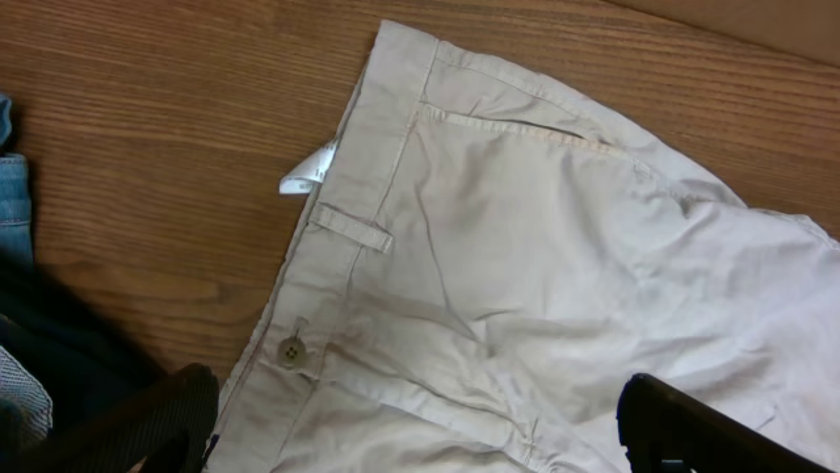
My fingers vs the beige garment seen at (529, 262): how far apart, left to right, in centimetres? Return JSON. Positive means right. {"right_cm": 7.7}
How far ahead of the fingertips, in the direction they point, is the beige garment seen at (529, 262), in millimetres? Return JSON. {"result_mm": 197}
